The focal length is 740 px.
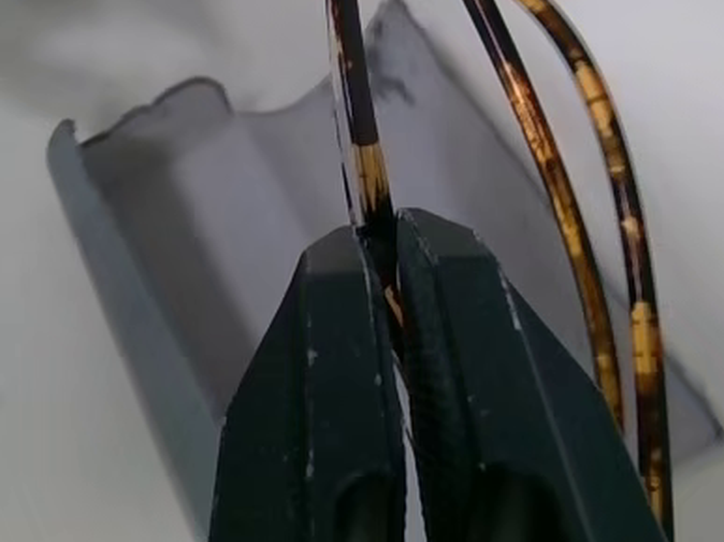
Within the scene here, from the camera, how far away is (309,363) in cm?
6.8

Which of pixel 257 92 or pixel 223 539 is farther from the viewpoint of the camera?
pixel 257 92

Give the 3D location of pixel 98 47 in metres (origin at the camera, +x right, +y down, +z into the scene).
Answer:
(-0.092, -0.078, 0.246)

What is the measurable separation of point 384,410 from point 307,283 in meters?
0.018

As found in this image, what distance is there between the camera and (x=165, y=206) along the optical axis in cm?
22.4

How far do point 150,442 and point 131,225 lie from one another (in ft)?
0.217

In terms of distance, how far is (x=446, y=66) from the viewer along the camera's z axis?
25.5 cm

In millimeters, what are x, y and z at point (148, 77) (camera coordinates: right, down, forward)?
(-73, -66, 243)

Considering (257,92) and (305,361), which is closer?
(305,361)

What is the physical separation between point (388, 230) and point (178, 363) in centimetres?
10.7

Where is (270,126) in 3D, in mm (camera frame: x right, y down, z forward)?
(-30, -48, 240)

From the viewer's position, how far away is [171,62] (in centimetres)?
24.7

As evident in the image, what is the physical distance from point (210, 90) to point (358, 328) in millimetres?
192

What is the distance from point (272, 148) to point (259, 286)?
4.9 cm

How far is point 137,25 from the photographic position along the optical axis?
252 millimetres

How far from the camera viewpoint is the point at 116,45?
24.7 cm

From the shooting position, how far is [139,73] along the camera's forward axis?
24.3cm

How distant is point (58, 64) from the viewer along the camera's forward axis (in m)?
0.240

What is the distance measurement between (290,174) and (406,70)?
55 mm

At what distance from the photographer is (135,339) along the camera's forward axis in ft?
0.643
